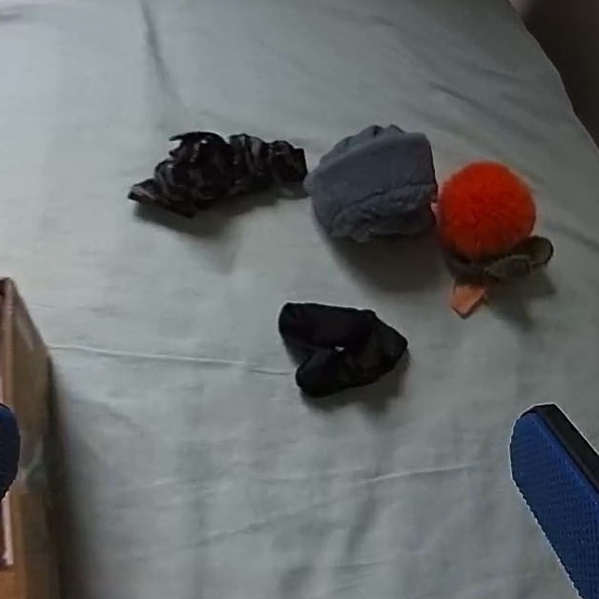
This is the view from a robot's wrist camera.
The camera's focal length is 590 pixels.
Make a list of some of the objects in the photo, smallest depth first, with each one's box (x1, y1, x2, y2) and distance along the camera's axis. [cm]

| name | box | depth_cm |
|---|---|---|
| black scrunchie | [279, 303, 407, 398] | 34.2 |
| gray fabric hat | [305, 125, 437, 241] | 36.2 |
| orange pom-pom | [437, 161, 537, 261] | 37.0 |
| black scrunchie | [129, 132, 307, 217] | 38.7 |

